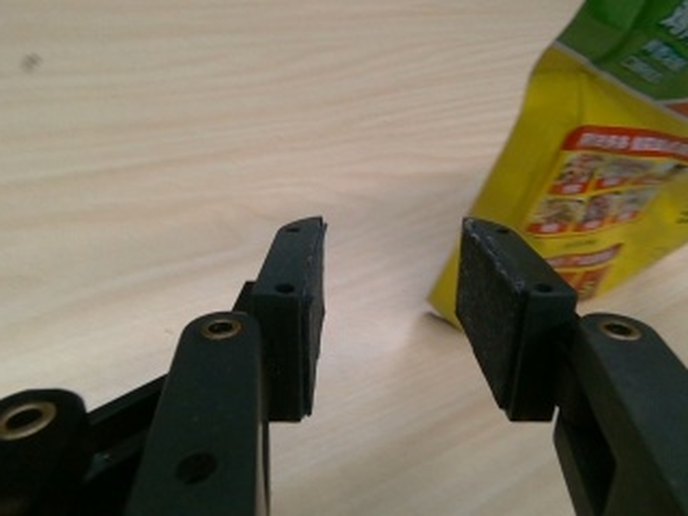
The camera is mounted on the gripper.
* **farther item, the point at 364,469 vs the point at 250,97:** point at 250,97
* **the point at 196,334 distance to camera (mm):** 72
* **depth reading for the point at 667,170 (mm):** 132
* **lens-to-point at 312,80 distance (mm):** 285
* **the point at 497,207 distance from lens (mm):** 133
